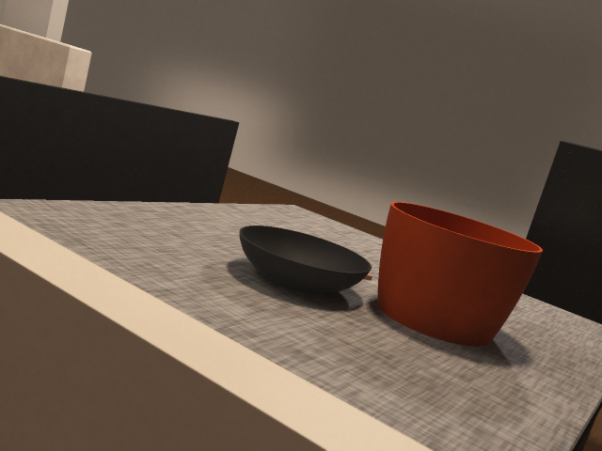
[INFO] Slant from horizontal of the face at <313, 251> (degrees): 55
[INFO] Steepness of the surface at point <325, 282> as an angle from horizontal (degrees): 55
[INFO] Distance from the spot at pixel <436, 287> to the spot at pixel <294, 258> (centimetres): 24
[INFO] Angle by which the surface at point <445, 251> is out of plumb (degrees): 5
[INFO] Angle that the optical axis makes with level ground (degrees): 11
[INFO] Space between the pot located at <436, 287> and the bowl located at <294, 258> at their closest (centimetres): 1
